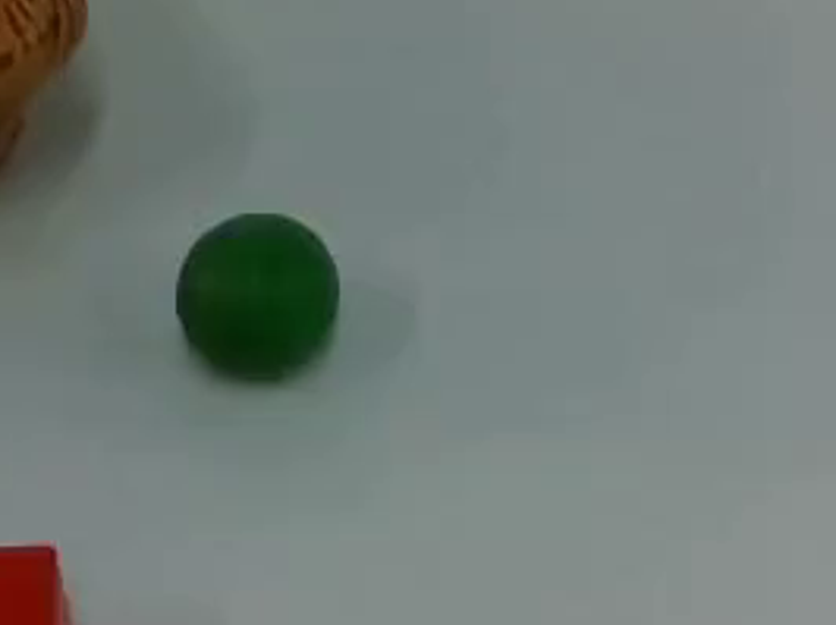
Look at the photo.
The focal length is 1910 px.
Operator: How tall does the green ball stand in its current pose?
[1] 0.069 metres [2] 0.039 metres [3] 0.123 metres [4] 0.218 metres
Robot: 2
